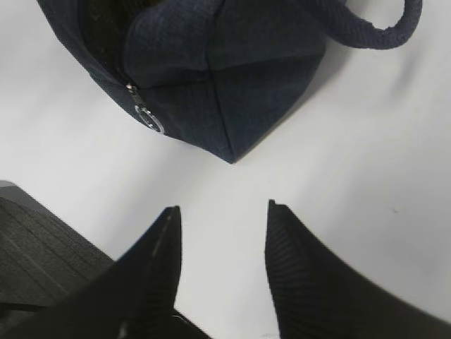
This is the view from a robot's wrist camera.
The horizontal and vertical correction to target the strap handle at (343, 26) is 62 mm to the right and 60 mm up.
The strap handle at (343, 26) is at a depth of 175 mm.
